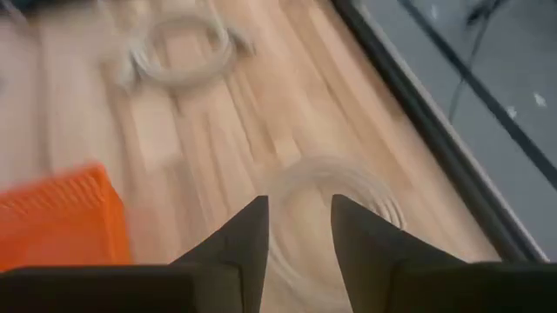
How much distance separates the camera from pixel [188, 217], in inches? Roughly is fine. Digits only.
11
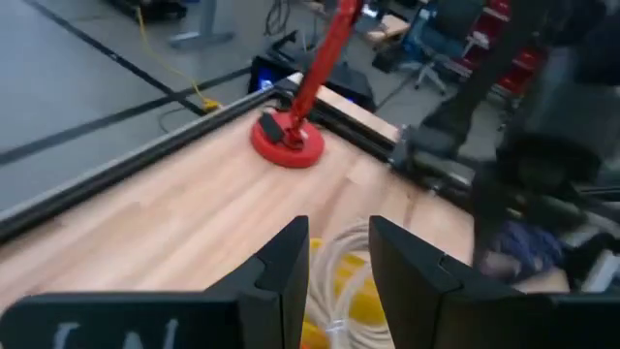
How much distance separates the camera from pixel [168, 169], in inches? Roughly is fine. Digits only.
19
